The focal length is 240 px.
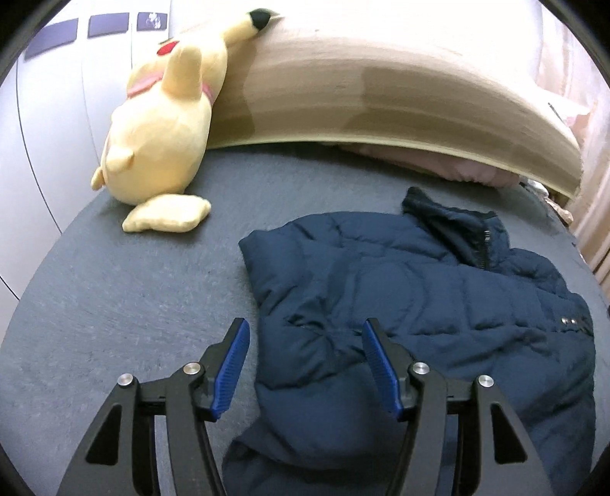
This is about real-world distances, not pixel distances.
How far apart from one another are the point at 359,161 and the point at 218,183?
276 millimetres

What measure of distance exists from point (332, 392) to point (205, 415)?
0.290ft

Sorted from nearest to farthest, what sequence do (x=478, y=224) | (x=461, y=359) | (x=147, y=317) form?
(x=461, y=359) → (x=147, y=317) → (x=478, y=224)

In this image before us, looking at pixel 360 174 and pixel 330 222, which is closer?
pixel 330 222

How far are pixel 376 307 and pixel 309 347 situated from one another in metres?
0.061

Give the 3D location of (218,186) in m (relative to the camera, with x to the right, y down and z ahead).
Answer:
(-0.128, -0.093, 0.328)

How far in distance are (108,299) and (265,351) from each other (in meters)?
0.176

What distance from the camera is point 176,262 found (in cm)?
21.6

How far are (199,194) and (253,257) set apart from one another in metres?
0.182

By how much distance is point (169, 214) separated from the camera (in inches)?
9.30

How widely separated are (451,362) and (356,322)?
0.080 metres

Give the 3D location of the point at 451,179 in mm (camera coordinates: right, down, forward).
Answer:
(358, -172, 484)

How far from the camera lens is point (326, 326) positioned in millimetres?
156

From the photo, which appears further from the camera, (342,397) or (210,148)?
(210,148)

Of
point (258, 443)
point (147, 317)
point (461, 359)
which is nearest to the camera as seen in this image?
point (258, 443)

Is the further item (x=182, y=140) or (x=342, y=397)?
(x=182, y=140)

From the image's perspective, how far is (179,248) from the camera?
9.07 inches

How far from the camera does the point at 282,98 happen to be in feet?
1.270

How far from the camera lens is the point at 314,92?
0.372 m

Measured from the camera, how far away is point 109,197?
0.999ft

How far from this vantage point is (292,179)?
357 millimetres

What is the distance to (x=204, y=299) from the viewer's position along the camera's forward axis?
19.1 cm

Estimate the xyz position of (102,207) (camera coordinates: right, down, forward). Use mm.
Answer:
(-336, -75, 284)
